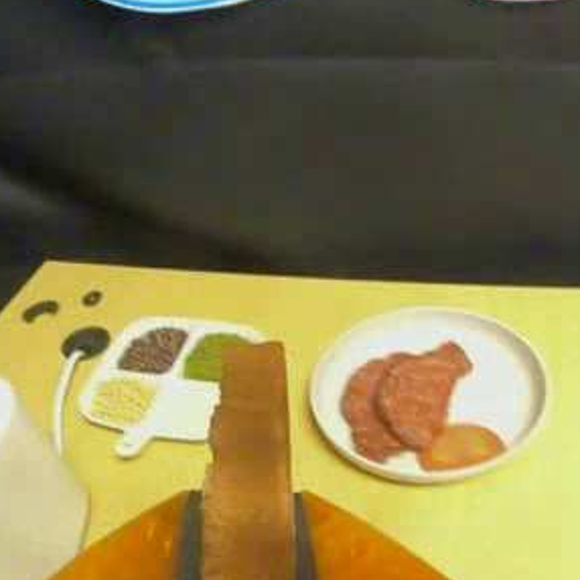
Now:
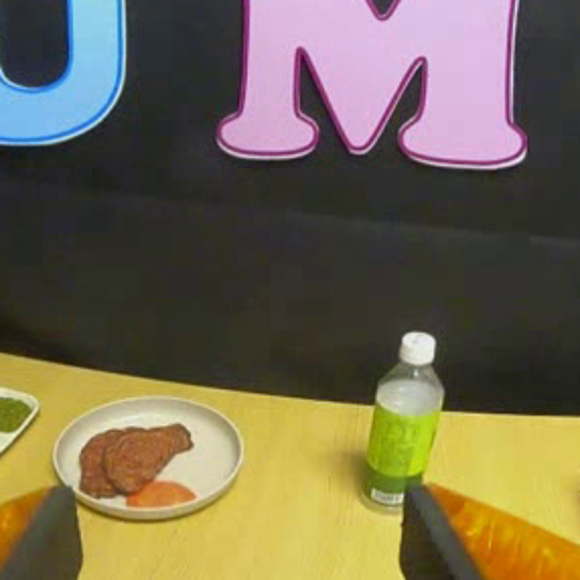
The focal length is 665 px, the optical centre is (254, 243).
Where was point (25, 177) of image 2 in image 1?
[201, 52]
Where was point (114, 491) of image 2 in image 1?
[403, 449]
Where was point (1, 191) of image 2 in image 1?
[168, 73]
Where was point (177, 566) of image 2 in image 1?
[504, 540]
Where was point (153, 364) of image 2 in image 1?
[384, 262]
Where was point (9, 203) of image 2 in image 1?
[180, 87]
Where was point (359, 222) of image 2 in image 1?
out of view
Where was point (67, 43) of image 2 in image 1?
out of view
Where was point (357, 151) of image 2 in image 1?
out of view
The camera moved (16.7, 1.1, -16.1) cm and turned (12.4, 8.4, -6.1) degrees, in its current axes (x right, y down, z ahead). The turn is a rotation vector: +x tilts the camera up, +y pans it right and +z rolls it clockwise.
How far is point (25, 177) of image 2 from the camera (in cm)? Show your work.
Match in image 1: (201, 52)
Lens distortion: too large to triangulate
Estimated depth ≈ 83.1 cm
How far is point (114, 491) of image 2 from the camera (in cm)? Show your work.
Match in image 1: (403, 449)
Lens distortion: too large to triangulate
Estimated depth ≈ 61.8 cm
